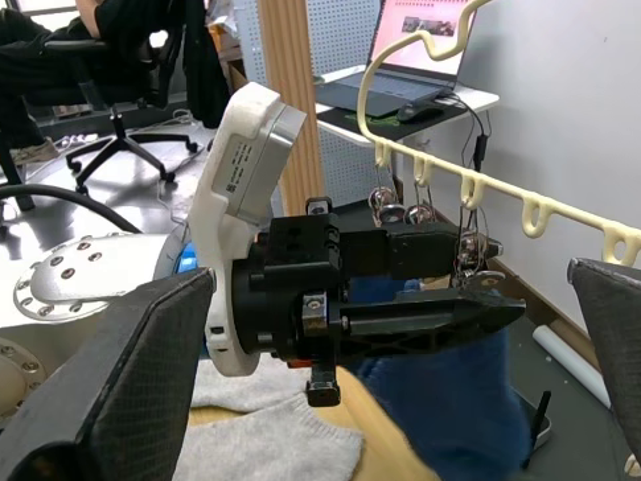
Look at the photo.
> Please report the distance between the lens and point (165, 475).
82 millimetres
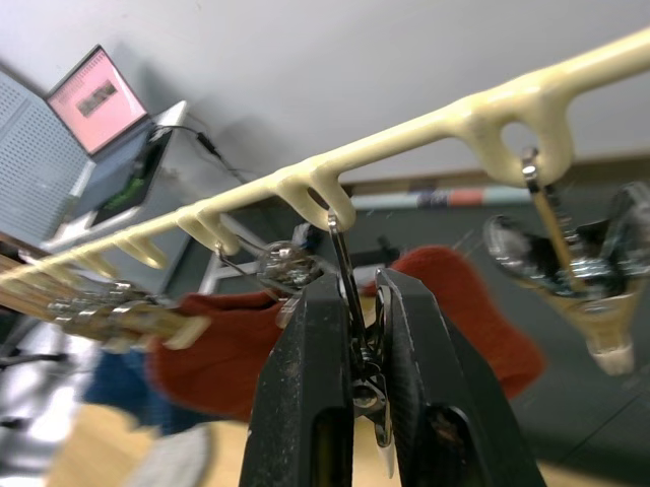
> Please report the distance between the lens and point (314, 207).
105 millimetres
